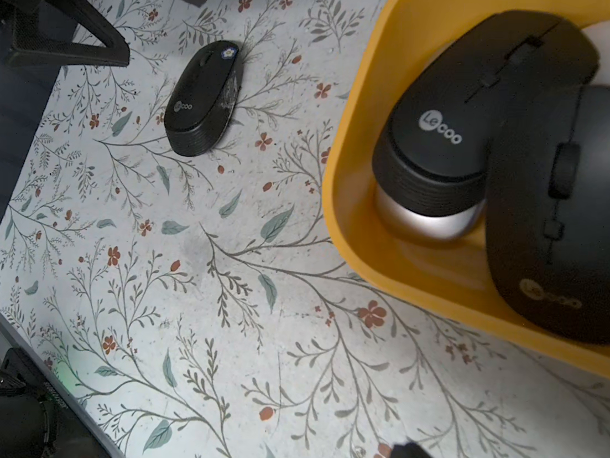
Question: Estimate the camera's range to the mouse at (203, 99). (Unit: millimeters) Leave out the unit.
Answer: 297

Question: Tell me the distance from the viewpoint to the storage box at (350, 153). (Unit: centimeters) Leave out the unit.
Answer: 20.0

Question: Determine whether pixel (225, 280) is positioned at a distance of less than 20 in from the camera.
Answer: Yep

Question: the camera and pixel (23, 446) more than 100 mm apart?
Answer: Yep

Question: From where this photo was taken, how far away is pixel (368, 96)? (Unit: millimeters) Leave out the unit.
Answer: 201

